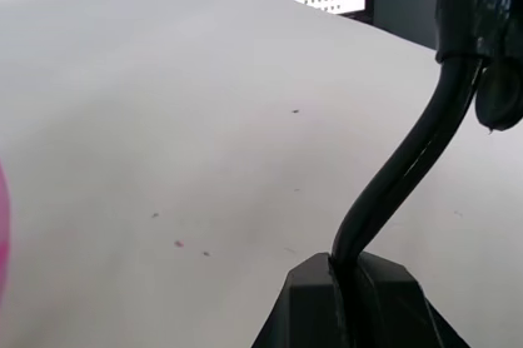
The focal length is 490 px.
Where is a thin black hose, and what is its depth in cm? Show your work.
Location: (437, 125)
Opposite edges: (339, 269), (475, 57)
Size in pixels = √((475 - 339)² + (269 - 57)²) = 252 px
Actual size ≈ 4.3 cm
Depth = focal length · actual size / size in pixels = 490 · 4.3 / 252 = 8.4 cm
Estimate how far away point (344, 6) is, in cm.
85.8
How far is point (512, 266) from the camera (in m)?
0.320
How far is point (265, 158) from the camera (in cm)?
35.4
